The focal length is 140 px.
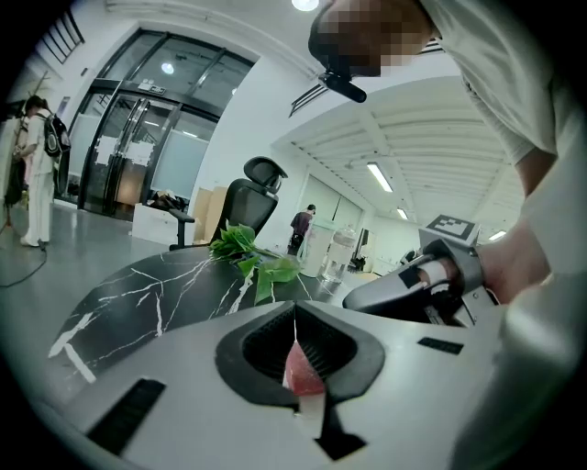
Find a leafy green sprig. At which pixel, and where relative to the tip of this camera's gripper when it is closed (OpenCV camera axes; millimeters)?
(238, 239), offset (-181, -42, 294)

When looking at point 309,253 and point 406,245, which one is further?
point 406,245

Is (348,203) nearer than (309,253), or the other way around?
(309,253)

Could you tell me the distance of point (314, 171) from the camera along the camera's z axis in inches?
139.45

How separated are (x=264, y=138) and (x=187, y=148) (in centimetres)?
162.2

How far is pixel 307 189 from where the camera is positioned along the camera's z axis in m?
3.68

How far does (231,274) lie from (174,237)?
7.770ft

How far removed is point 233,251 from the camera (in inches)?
15.99

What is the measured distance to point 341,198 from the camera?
4.59 m

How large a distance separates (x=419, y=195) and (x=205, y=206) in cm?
511.4

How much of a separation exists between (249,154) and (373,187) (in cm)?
356.9

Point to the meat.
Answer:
[303,372]

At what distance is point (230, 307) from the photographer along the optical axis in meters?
0.20

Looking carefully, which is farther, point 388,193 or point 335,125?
point 388,193

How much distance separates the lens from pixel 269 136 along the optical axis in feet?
8.70

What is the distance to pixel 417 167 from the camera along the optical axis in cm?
201.1

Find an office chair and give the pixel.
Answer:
[249, 196]

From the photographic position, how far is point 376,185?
11.649ft

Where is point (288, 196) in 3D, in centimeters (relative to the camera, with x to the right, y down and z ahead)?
(-15.7, -94.5, 331.7)

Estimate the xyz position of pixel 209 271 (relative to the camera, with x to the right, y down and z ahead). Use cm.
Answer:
(-19.3, 8.1, 28.1)
